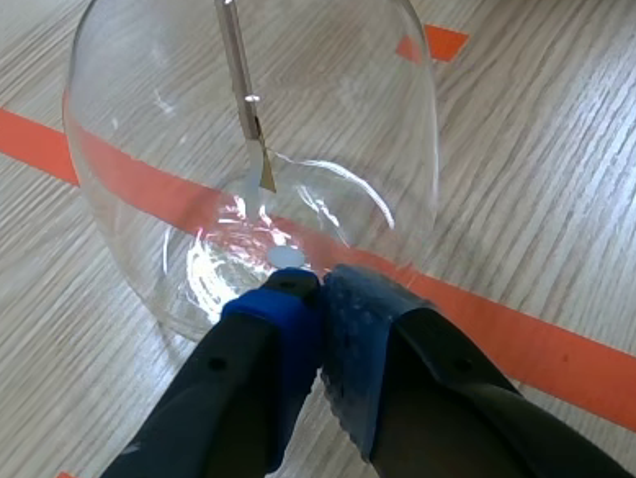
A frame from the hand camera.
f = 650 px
Depth reading at the flask at pixel (234, 79) in centimetres? It's 12.8 centimeters away.
Please tell me whether the point at (44, 423) or the rod at pixel (228, 12) is farther from the camera. The point at (44, 423) lies farther out.
How far would I have to move to get from the rod at pixel (228, 12) to the flask at pixel (234, 79) in a straight line in centimetres? I'd say 1.3 centimeters.
Okay, how far behind the point at (236, 452) does the point at (538, 107) sit in centimetres? The point at (538, 107) is farther by 14.8 centimeters.
What distance separates the point at (250, 339) from the camera in centimetres? It's roughly 9.9 centimeters from the lens.
Is the point at (355, 362) more remote from the camera than the point at (74, 288)? Reply YES or NO. NO
Depth to the point at (357, 364), please. (Unit: centimetres) Approximately 11.4 centimeters.
